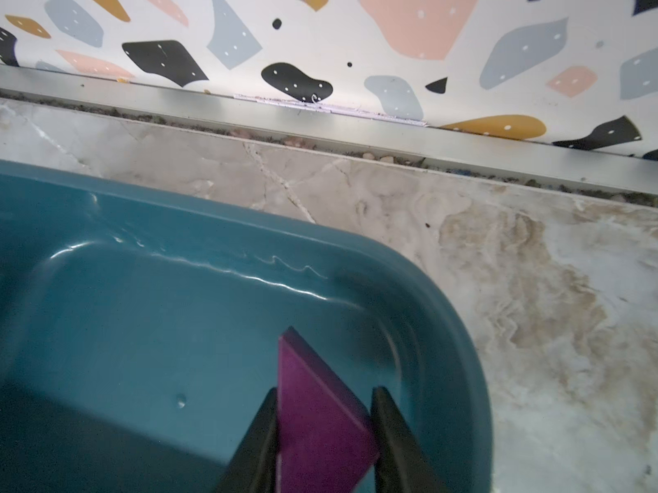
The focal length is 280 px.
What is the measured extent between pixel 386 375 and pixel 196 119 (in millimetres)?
213

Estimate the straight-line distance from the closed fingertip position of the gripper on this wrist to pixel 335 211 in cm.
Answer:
9.7

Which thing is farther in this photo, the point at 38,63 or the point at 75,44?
the point at 38,63

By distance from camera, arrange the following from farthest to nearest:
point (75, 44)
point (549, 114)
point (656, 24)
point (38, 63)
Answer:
point (38, 63) > point (75, 44) > point (549, 114) > point (656, 24)

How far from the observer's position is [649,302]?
0.454ft

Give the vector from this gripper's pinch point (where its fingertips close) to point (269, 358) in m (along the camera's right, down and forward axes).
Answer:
(-0.031, 0.004, 0.048)

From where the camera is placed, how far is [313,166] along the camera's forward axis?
0.566 feet

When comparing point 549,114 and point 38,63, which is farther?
point 38,63

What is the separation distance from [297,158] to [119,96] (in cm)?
17.0

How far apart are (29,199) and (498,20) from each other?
24.0 centimetres

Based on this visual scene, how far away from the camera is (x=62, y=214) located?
0.153m

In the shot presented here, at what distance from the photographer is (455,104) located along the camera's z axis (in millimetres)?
175

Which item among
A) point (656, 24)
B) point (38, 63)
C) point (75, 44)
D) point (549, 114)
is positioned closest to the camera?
point (656, 24)

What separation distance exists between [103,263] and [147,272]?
30mm

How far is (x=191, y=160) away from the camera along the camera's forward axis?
7.14 inches

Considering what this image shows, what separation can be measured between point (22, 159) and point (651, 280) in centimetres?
39.2

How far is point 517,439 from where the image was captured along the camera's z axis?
0.428ft

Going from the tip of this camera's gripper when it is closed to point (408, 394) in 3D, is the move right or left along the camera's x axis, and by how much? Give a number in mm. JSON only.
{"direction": "right", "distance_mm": 37}

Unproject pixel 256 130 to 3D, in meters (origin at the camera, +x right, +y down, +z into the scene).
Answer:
(-0.054, -0.081, 0.206)

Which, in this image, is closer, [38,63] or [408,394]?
[408,394]

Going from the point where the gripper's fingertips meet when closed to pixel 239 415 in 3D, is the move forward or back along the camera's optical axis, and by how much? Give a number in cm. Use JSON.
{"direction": "forward", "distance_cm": 4.4}

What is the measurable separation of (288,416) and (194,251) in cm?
10.9

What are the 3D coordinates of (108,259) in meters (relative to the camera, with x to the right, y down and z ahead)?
(-0.131, 0.007, 0.164)

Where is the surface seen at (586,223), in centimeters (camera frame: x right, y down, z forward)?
(14.0, -1.2, 15.0)

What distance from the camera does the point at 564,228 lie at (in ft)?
0.493

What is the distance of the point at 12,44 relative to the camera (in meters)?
0.219

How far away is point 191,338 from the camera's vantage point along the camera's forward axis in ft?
0.492
